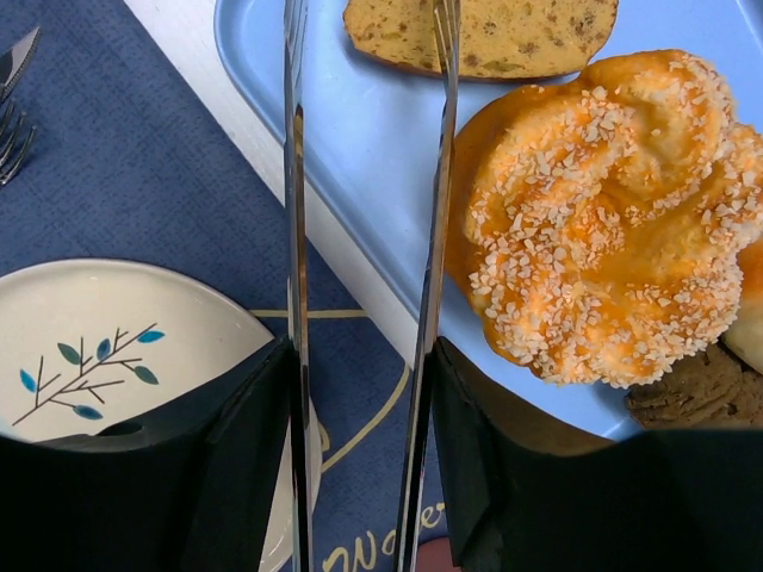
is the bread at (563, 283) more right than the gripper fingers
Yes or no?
Yes.

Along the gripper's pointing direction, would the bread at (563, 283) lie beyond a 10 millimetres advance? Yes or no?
Yes.

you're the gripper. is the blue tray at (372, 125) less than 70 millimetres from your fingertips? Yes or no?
No.

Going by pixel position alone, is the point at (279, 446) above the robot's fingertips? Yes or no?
No.

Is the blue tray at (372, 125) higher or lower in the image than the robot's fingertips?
Higher.

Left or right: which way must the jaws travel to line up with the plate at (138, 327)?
Left.

